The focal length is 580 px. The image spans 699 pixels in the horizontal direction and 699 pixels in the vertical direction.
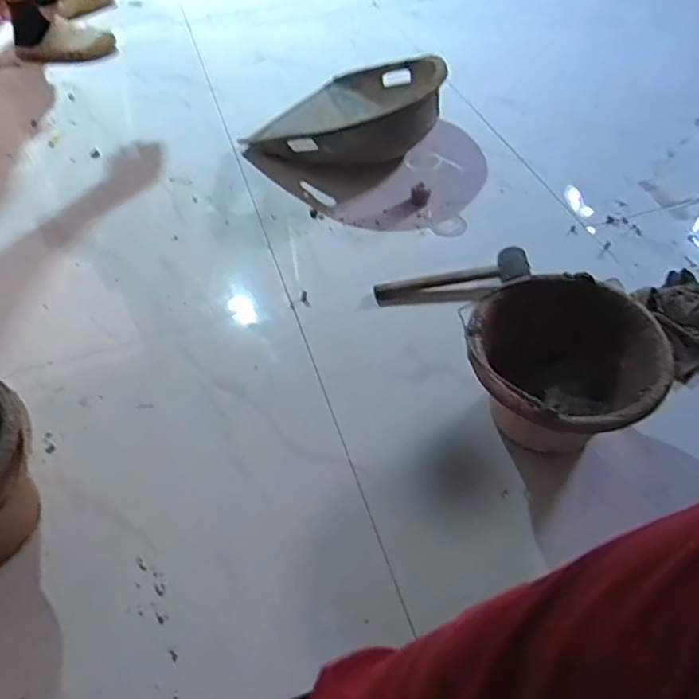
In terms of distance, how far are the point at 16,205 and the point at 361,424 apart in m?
0.932

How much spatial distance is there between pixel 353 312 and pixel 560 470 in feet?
1.433

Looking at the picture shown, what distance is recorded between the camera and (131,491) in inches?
32.17

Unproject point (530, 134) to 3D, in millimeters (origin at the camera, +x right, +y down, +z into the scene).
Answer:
(435, -518, 1403)

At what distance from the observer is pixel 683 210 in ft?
3.832

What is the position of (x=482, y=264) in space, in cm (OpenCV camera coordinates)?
(25.1, -16.1, 110.7)

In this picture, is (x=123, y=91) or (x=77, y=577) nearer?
(x=77, y=577)

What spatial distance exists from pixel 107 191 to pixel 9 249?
0.239 metres

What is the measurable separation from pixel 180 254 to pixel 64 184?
40.3cm

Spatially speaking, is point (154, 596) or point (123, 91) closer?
point (154, 596)

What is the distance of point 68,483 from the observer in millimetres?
832

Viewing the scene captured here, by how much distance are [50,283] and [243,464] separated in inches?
22.80

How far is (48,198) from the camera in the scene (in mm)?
1281

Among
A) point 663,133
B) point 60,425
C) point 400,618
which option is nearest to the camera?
point 400,618

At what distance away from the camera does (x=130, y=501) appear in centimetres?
80.8

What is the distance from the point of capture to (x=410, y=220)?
1.201 meters

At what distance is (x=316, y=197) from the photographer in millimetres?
1248

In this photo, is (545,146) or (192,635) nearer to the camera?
(192,635)

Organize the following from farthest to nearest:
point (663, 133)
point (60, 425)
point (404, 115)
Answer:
point (663, 133) → point (404, 115) → point (60, 425)

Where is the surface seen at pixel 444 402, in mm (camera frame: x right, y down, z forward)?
(147, 82, 901)

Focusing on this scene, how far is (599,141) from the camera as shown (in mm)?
1343

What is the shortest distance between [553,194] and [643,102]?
0.470m

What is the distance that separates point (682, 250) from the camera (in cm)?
111.3
